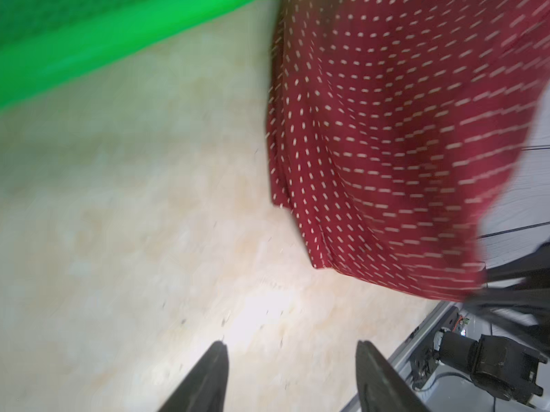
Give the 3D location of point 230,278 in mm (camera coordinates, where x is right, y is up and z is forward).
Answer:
(-45, -71, 239)

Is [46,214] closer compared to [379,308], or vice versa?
[46,214]

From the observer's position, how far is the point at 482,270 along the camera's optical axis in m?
0.148

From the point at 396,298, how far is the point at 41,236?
1.536 feet

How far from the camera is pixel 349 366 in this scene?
334mm

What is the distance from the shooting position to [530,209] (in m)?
0.525

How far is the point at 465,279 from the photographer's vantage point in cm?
15.3

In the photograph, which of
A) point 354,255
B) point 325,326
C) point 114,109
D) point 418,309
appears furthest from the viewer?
point 418,309

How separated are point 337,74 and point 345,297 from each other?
0.271m

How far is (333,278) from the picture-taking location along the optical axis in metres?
0.317

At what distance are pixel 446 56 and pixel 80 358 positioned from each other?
32.8 centimetres

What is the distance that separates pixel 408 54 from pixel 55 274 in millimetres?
299

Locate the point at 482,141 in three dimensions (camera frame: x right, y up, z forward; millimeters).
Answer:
(122, 35, 132)

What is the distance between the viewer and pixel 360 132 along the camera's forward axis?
190 millimetres

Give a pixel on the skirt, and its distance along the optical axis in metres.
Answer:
(394, 143), 0.173 metres

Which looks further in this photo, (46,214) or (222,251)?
(222,251)

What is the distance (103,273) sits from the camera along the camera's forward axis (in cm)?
18.4

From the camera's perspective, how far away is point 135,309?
194 mm
